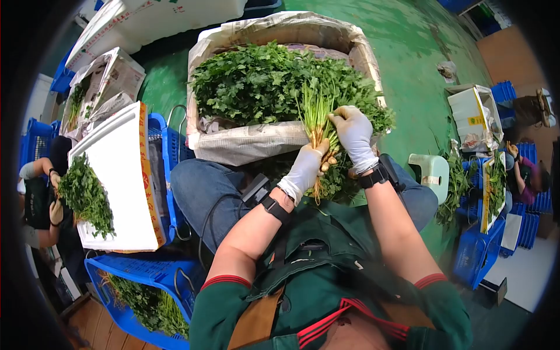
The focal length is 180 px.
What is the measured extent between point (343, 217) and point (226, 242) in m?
0.337

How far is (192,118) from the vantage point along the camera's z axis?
1.365 feet

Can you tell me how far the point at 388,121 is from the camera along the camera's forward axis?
0.437 metres

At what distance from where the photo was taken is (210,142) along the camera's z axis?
1.411ft

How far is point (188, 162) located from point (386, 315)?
1.353ft

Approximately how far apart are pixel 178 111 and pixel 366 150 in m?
0.893

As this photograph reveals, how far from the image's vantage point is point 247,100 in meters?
0.407

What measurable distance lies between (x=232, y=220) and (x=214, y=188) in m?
0.075

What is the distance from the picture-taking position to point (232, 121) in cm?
47.3

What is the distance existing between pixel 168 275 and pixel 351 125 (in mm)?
666

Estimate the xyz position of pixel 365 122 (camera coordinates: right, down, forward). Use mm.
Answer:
(148, -118, 326)

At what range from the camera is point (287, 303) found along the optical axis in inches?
6.87

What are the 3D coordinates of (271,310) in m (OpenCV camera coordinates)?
(-0.022, 0.139, 0.156)

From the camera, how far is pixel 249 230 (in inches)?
12.54

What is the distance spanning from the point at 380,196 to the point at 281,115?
12.54 inches

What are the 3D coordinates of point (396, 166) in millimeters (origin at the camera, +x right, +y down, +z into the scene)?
(388, -54, 584)

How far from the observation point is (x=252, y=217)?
32.9cm

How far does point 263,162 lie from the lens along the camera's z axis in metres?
0.688
